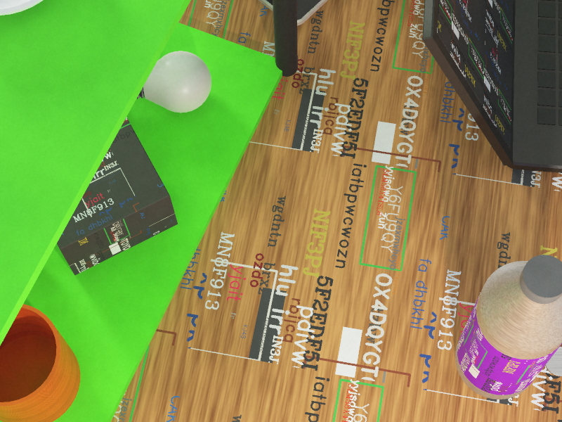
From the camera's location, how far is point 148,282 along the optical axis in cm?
91.2

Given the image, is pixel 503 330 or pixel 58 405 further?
pixel 58 405

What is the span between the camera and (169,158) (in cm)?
95.8

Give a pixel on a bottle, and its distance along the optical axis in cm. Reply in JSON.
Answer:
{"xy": [512, 328], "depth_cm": 73.9}

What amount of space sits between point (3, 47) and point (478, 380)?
1.458 feet

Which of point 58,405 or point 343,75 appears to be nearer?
point 58,405

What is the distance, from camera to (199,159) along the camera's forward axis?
0.96 meters

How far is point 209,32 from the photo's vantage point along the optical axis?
1.02m

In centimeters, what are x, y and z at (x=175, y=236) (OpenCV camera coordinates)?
(-9.1, 2.2, 92.8)

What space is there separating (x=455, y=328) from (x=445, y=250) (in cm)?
7.1

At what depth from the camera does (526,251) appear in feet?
3.04

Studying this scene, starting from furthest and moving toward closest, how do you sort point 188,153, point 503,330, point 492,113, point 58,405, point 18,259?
1. point 188,153
2. point 492,113
3. point 58,405
4. point 503,330
5. point 18,259

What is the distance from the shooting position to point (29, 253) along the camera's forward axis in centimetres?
60.4

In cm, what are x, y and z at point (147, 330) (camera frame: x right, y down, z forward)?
(-11.1, 10.0, 89.5)

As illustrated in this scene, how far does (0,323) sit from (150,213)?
1.013 ft

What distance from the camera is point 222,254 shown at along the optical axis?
0.93m

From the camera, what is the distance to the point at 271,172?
96.1cm

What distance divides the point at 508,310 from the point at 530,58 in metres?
0.34
